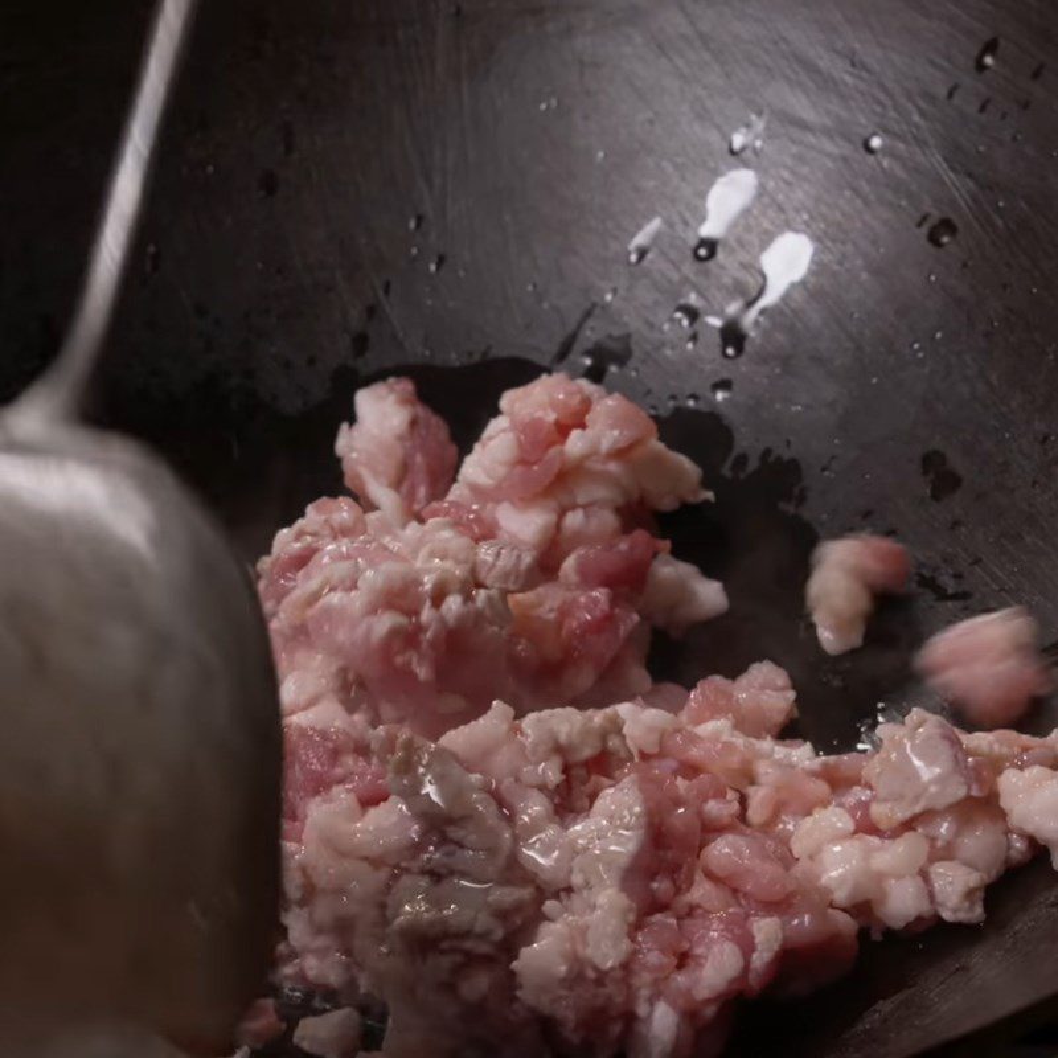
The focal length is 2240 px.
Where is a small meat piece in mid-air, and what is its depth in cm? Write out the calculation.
Location: (852, 586)
Endpoints: (819, 642), (884, 537)
Size in pixels = sqrt((884 - 819)**2 + (642 - 537)**2) = 123 px
Actual size ~ 2.0 cm
Distance = focal length * actual size / size in pixels = 2240 * 2.0 / 123 = 36.4 cm
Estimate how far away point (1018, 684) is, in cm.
34.7
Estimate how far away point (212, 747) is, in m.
0.274
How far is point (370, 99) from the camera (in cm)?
40.2
